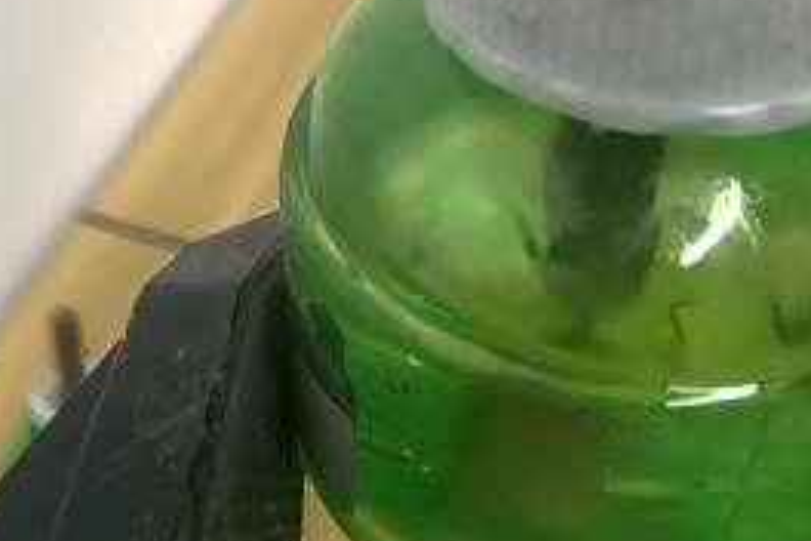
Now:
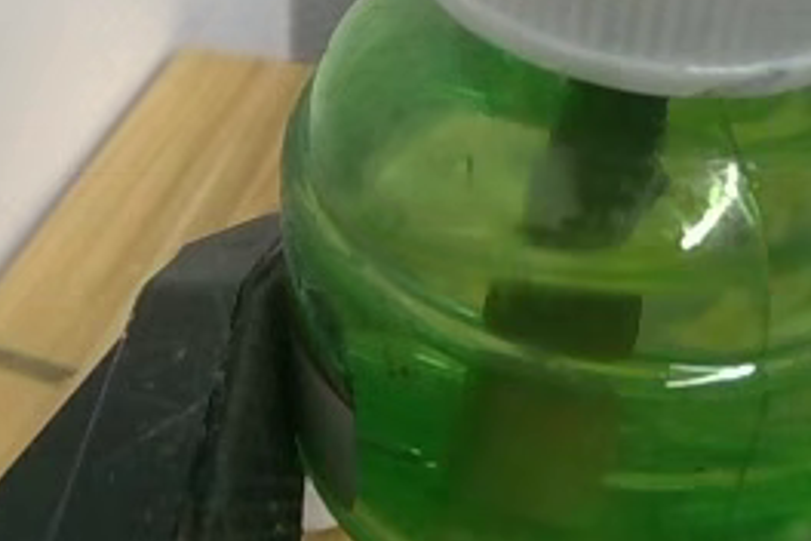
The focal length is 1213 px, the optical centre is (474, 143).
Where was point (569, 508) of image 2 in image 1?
on the gripper
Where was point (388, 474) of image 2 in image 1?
on the gripper
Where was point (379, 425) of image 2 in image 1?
on the gripper
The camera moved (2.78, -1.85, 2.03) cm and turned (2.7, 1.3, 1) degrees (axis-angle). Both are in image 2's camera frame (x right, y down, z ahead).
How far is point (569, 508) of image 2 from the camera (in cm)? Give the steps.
Same point in image 1: it moves with the camera, so can't triangulate
Depth ≈ 6.9 cm
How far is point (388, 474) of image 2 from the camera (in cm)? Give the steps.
Same point in image 1: it moves with the camera, so can't triangulate
Depth ≈ 7.2 cm
